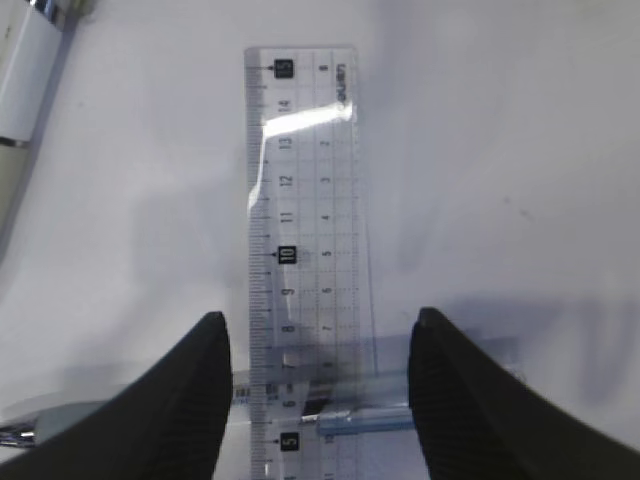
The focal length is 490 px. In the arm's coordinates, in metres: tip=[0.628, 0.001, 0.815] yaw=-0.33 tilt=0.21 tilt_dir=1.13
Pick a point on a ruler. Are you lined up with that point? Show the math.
Ruler: at (302, 251)
Where the gripper would land: (314, 298)
Offset right in the image ≈ -0.004 m
Offset up in the image ≈ 0.014 m
Image right, in the arm's axes = (cos(yaw), sin(yaw)) = (cos(-0.33), sin(-0.33)) = (0.946, -0.324)
Image up, in the arm's axes = (-sin(yaw), cos(yaw)) = (0.324, 0.946)
Move = offset right × image right + offset up × image up = -0.004 × (0.946, -0.324) + 0.014 × (0.324, 0.946) = (0.001, 0.015) m
New position = tip + move = (0.628, 0.001) + (0.001, 0.015) = (0.629, 0.016) m
Length of the move = √(0.001² + 0.015²) = 0.015 m
Lined up (within 0.02 m)? 0.015 < 0.02, so yes
